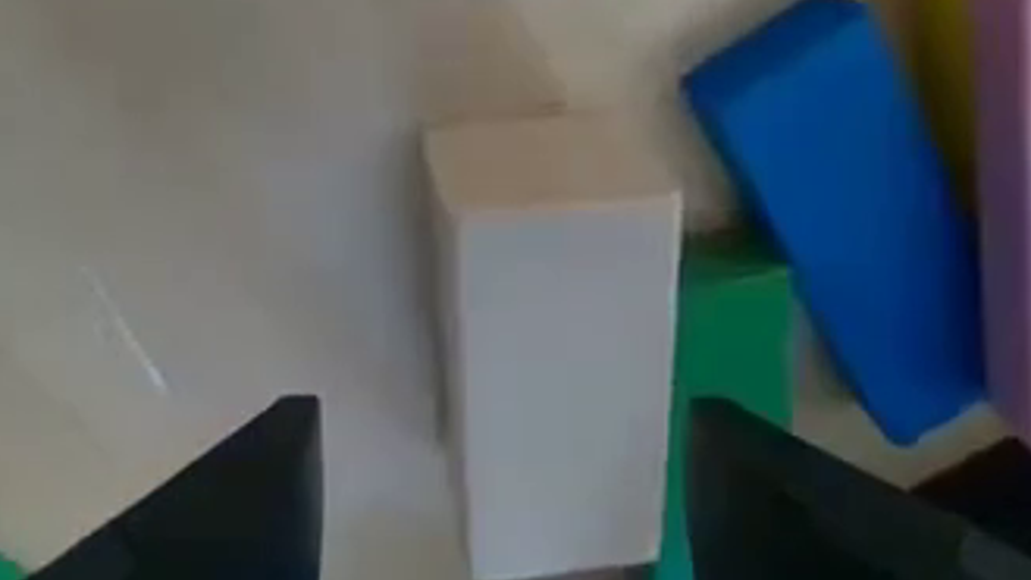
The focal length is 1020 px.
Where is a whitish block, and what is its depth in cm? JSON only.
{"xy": [553, 337], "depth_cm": 13.6}
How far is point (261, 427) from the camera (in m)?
0.092
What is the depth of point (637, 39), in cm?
14.4
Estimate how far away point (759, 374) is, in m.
0.154
